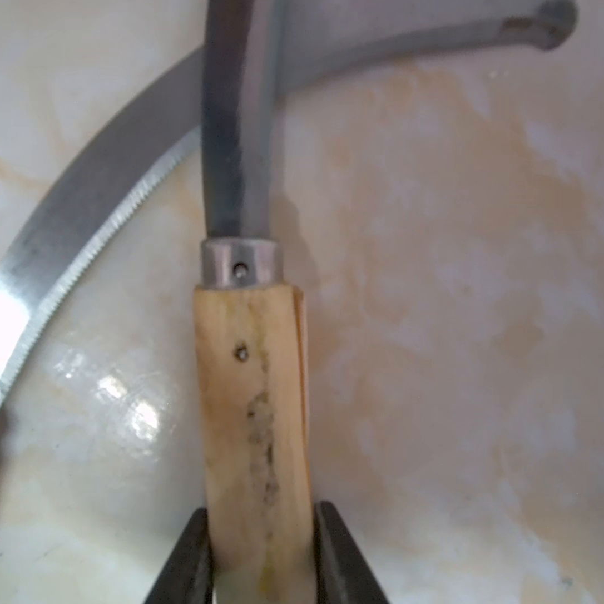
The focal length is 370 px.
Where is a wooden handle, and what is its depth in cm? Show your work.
Location: (246, 554)
Edges: (205, 477), (308, 472)
Apparent span = sqrt((308 - 205)**2 + (477 - 472)**2) = 103 px
Real span ~ 2.1 cm
Depth = focal length * real span / apparent span = 370 * 2.1 / 103 = 7.5 cm
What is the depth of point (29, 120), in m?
0.081
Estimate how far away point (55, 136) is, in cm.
8.2
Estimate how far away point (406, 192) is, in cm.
8.3
